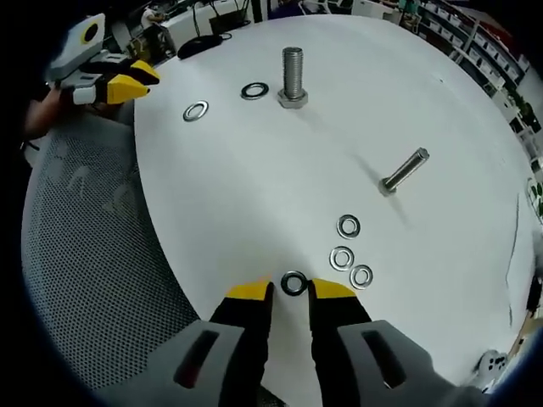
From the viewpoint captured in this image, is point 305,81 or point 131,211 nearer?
point 131,211

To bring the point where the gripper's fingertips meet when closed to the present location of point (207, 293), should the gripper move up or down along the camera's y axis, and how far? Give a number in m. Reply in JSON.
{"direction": "down", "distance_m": 0.020}

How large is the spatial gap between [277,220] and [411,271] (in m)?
0.128

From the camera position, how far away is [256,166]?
156 millimetres

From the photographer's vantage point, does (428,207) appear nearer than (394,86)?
Yes

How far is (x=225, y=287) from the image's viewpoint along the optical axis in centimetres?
12.4

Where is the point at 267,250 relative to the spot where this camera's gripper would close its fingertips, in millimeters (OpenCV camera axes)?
(-23, -18, 4)

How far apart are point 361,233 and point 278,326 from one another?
98 millimetres

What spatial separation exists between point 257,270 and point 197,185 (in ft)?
0.310

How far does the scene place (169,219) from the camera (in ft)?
0.474

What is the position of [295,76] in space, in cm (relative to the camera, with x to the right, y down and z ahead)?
(1.3, -12.2, 14.4)

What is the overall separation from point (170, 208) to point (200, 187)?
0.037 metres

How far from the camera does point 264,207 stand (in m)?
0.143

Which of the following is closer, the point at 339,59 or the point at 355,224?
the point at 355,224

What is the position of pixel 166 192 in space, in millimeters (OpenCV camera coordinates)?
(-117, -9, 154)

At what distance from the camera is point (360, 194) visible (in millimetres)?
142

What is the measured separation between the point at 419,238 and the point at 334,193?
93mm

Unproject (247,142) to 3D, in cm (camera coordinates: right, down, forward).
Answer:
(-3.4, -5.8, 16.6)

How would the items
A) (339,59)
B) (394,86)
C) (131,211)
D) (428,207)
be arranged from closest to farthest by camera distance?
(428,207) → (131,211) → (394,86) → (339,59)

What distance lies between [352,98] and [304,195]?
145mm

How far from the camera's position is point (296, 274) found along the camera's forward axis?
0.410 feet

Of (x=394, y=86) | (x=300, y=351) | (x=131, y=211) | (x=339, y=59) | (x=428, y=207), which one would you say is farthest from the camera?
(x=339, y=59)

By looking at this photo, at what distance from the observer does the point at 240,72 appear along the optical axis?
21.3 cm

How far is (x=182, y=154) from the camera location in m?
0.167

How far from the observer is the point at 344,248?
129 mm

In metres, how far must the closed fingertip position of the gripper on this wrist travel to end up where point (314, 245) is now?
0.026

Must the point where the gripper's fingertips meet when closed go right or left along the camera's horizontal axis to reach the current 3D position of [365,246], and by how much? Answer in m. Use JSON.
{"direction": "right", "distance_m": 0.054}
